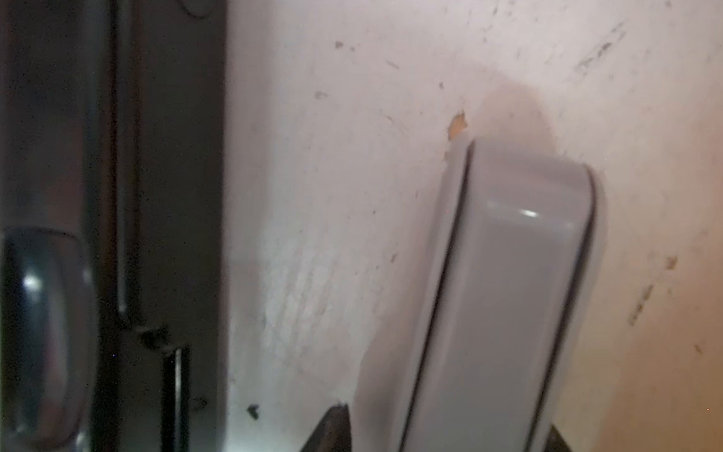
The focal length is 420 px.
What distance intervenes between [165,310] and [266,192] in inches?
1.20

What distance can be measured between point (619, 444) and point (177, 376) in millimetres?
101

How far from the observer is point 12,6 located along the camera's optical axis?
0.232 ft

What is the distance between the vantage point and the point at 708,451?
9.2cm

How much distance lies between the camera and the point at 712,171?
0.262 ft

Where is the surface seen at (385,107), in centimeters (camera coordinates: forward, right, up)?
(9.2, 0.6, 2.5)

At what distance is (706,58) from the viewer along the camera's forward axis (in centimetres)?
7.6

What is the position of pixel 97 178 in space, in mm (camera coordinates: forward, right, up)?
(73, -40, 7)

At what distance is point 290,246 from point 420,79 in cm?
4.7

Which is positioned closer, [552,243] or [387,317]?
[552,243]

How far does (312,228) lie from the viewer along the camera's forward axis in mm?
102

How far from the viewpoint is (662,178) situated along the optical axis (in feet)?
0.270

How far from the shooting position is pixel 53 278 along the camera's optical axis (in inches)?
2.99

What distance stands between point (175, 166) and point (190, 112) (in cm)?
1.0

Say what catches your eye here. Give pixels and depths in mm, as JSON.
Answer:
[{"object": "grey bar", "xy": [498, 312], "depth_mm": 65}]

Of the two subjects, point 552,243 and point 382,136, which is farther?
point 382,136

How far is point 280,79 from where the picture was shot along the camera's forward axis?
0.315 feet
